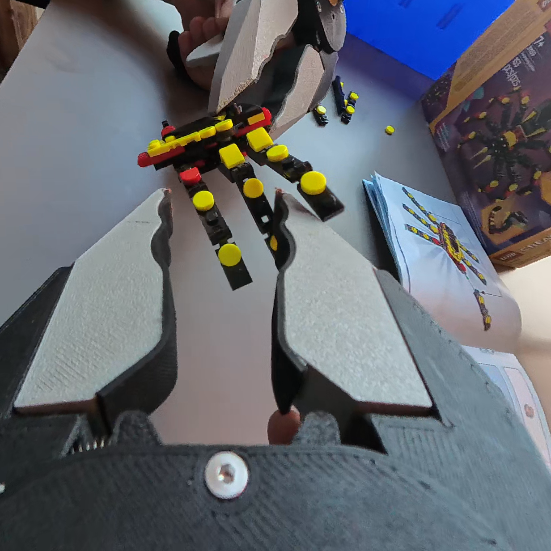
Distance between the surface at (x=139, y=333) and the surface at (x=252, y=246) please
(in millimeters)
163mm
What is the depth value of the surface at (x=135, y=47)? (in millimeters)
256mm
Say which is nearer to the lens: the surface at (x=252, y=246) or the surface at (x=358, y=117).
The surface at (x=252, y=246)
